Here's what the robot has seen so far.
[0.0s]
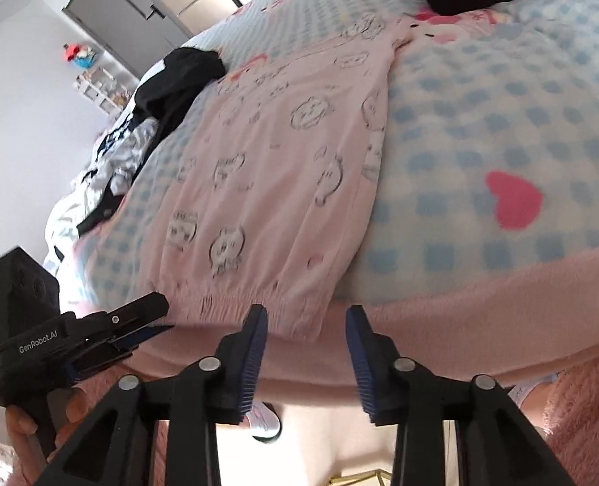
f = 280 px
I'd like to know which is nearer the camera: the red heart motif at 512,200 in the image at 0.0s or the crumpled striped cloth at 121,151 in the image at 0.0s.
The red heart motif.
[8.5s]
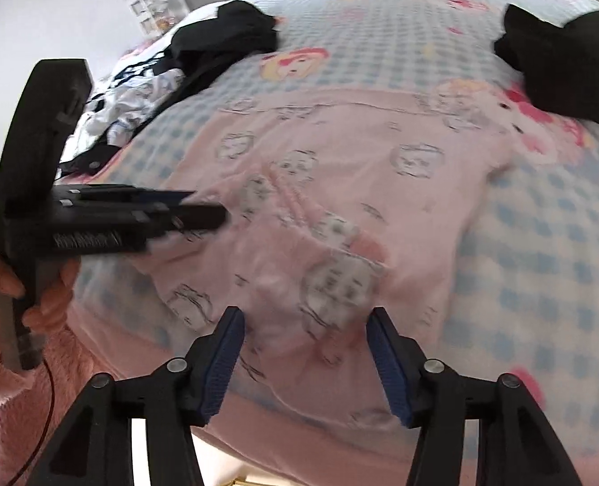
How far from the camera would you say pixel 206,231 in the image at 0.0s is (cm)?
22.0cm.
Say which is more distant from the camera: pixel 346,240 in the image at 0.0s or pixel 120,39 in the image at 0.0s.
Pixel 120,39 in the image at 0.0s.
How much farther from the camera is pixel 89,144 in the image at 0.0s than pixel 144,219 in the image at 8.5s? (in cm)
178.8cm.
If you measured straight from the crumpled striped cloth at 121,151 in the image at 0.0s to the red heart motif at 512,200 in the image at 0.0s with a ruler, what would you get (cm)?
53.1cm.
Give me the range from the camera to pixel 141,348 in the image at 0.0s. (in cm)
25.7cm.
